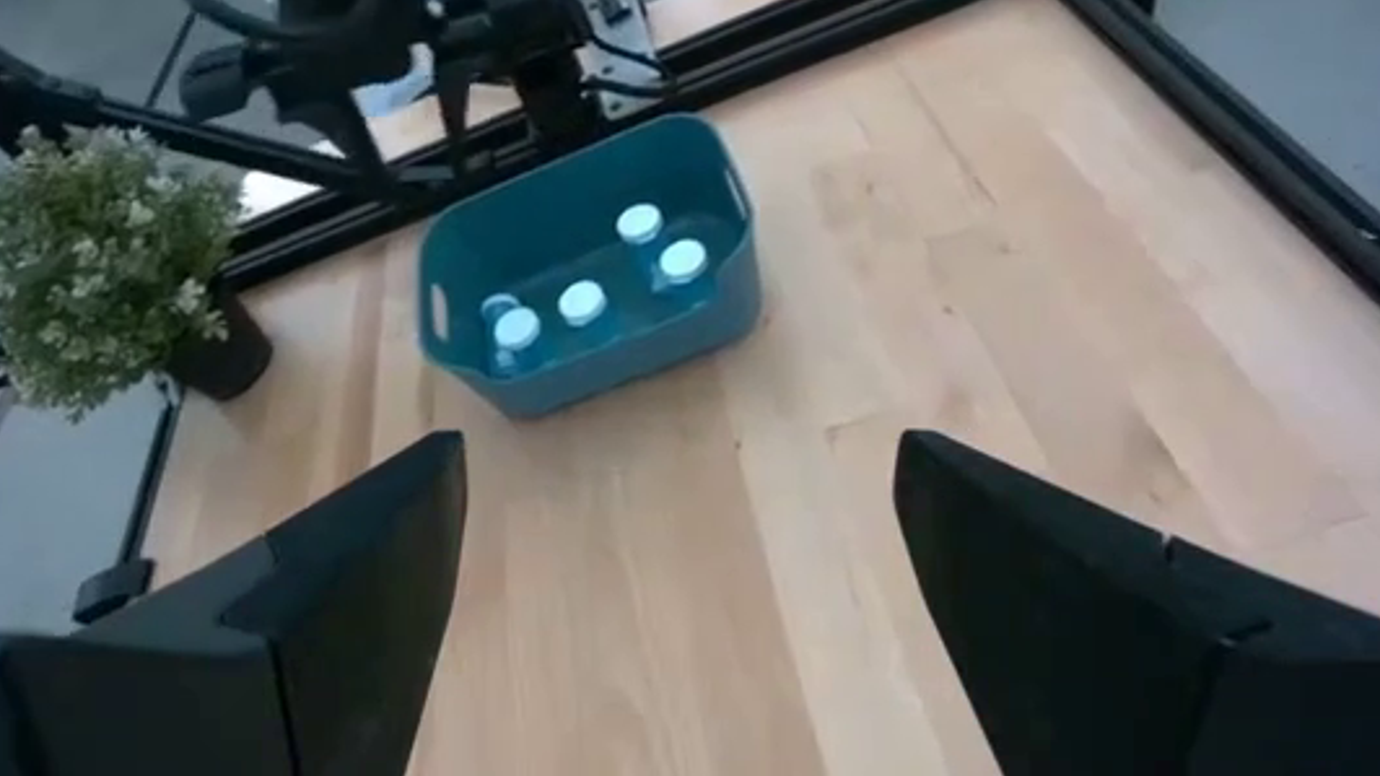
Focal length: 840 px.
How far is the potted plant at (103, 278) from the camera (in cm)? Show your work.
Physical size ≈ 17.0 cm
Edges: (83, 131), (119, 391)
Apparent size = sqrt((119 - 83)^2 + (391 - 131)^2) = 262 px
Depth = focal length * physical size / apparent size = 840 * 17.0 / 262 = 54.5 cm
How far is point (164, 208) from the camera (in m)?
0.536
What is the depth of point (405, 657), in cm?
8.3
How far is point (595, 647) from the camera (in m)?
0.416
